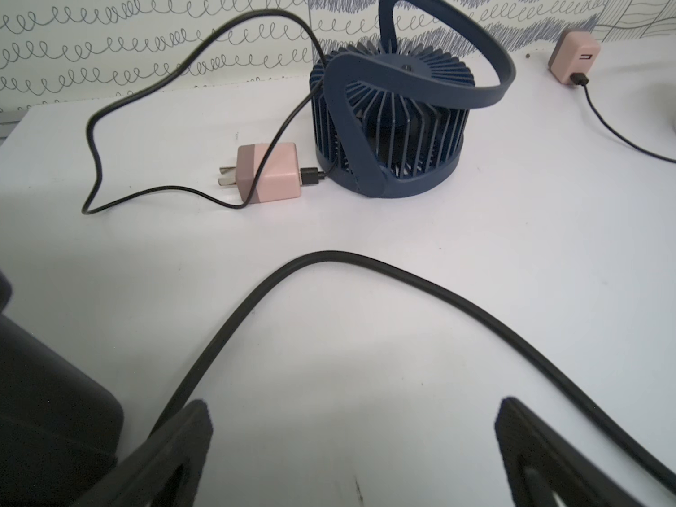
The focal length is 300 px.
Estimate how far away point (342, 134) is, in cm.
19.9
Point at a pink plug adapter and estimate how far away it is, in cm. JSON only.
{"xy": [576, 50], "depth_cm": 33.0}
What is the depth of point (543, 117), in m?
0.313
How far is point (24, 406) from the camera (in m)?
0.097
